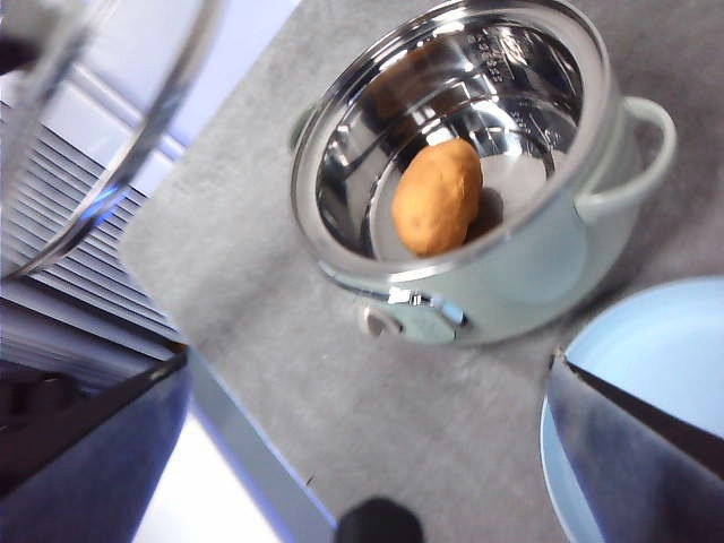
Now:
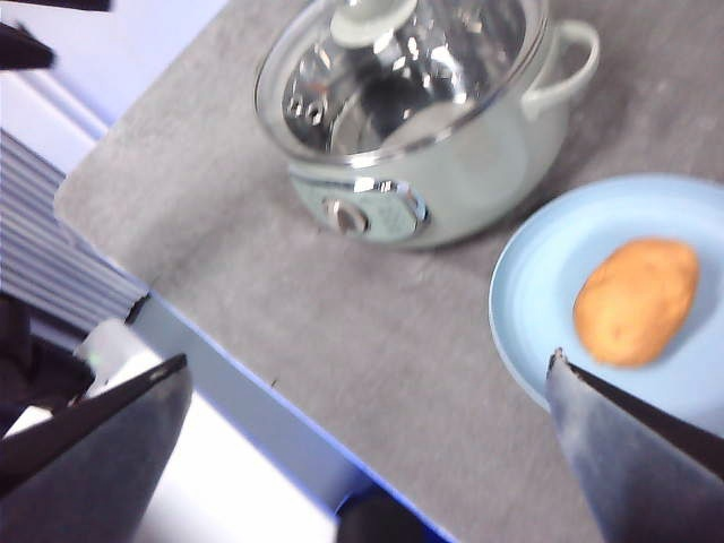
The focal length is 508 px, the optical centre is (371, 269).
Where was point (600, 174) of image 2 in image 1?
[686, 262]
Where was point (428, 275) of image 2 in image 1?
[474, 372]
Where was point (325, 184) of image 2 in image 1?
[354, 290]
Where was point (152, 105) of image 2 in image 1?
[207, 146]
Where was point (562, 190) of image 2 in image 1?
[634, 282]
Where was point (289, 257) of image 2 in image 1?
[329, 331]
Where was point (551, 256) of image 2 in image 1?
[620, 369]
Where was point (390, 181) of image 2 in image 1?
[422, 295]
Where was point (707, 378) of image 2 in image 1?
out of view
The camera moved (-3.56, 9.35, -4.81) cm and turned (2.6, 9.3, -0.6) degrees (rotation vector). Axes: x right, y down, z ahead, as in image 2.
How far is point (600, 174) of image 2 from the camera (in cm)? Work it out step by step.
Same point in image 1: (686, 262)
Lens distortion: small
With the camera's turn undone = (686, 262) rotated by (-2.6, -9.3, 0.6) degrees = (581, 287)
Parallax in y = 287 - 174 = 113 px
Pixels from centre = 287 - 269 = 18 px
Depth = (focal length × move down - pixels from centre × move ahead) / parallax = (508 × 9.35 - 18 × (-4.81)) / 113 = (4749.8 - (-86.58)) / 113 = 4836.38 / 113 = 42.8 cm
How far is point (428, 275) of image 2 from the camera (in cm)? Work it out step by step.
Same point in image 1: (474, 372)
Lens distortion: small
With the camera's turn undone = (474, 372) rotated by (-2.6, -9.3, 0.6) degrees = (390, 395)
Parallax in y = 395 - 275 = 120 px
Pixels from centre = 395 - 269 = 126 px
Depth = (focal length × move down - pixels from centre × move ahead) / parallax = (508 × 9.35 - 126 × (-4.81)) / 120 = (4749.8 - (-606.06)) / 120 = 5355.86 / 120 = 44.6 cm
